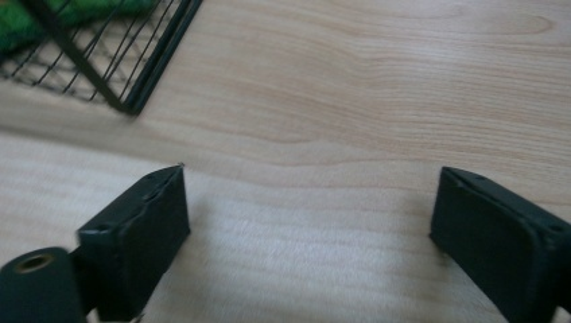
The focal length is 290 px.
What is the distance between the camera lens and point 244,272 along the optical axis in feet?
0.308

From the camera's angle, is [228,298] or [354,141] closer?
[228,298]

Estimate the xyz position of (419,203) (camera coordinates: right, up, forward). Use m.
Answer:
(0.048, -0.015, 0.104)

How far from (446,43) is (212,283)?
14.5 centimetres

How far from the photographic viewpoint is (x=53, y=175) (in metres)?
0.109

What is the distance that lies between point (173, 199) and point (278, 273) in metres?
0.041

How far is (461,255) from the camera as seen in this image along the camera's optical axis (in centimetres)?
7.5

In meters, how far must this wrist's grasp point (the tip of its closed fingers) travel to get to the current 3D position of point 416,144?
0.044

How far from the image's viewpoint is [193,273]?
9.4 cm

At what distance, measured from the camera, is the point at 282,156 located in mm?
112

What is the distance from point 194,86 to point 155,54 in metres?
0.026

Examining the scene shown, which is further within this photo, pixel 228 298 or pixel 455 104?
pixel 455 104

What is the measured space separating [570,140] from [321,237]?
0.107m

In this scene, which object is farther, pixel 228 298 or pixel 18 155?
pixel 18 155

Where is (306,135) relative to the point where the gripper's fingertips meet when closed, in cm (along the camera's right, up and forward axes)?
(0.0, 1.7, 0.3)

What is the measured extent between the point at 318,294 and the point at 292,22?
0.123m

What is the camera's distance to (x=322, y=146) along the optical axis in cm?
11.3

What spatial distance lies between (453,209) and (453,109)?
62 mm

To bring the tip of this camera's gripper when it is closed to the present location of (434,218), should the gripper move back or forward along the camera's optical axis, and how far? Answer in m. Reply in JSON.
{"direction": "back", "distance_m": 0.021}

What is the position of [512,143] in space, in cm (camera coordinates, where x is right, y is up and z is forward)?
(8.9, 0.7, 11.4)

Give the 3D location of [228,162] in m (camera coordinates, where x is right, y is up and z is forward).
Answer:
(-0.021, 0.000, 0.111)

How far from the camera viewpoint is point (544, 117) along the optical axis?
0.391ft

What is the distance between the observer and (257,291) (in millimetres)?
91

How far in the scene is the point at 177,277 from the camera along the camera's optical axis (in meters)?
0.093

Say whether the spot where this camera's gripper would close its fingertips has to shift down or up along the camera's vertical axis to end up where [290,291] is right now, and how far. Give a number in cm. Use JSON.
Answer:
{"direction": "down", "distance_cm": 3.4}
